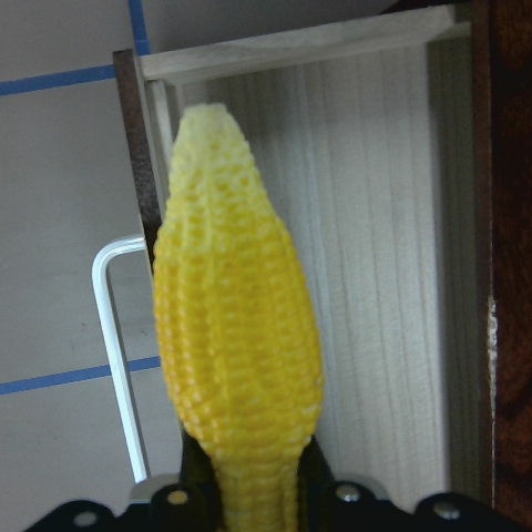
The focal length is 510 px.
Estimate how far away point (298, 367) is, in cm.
13.3
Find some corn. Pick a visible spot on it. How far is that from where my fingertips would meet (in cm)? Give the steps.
Where the fingertips would meet: pixel (246, 452), depth ≈ 16.0 cm
Corn: pixel (237, 329), depth ≈ 12.8 cm
Forward = object depth − fingertip depth = 12.8 − 16.0 = -3.2 cm
Right of the fingertips ≈ -0.5 cm
Down from the fingertips ≈ -4.2 cm
Total distance = √(forward² + right² + down²) = √((-3.2)² + (-0.5)² + (-4.2)²) = 5.3 cm
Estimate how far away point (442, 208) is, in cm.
30.4
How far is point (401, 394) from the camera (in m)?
0.332
